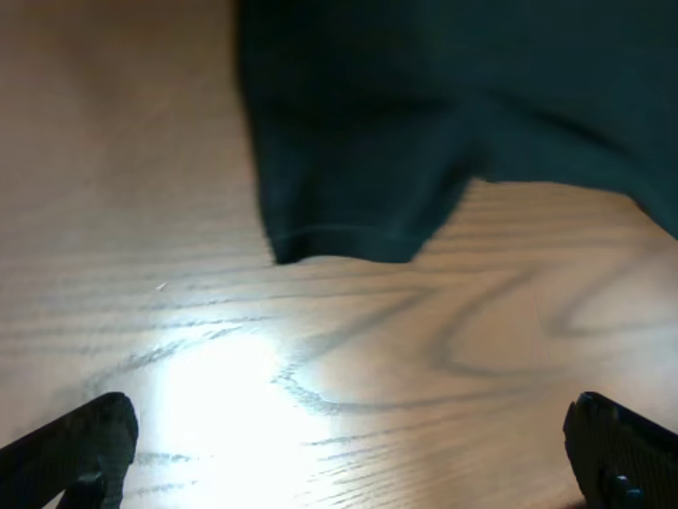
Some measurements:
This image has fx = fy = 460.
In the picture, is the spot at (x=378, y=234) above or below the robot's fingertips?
above
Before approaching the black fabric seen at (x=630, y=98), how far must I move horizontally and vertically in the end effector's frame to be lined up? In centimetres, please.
18.2 cm to the right, then 3.3 cm up
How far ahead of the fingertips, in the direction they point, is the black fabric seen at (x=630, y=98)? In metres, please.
0.243 m
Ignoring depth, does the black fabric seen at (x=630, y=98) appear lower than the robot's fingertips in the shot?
no
